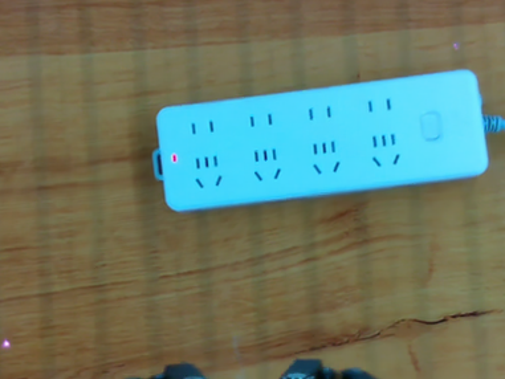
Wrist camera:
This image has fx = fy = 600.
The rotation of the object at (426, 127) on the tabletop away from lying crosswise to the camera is 7°.
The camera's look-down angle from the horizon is 85°.
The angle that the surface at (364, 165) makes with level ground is 0°.
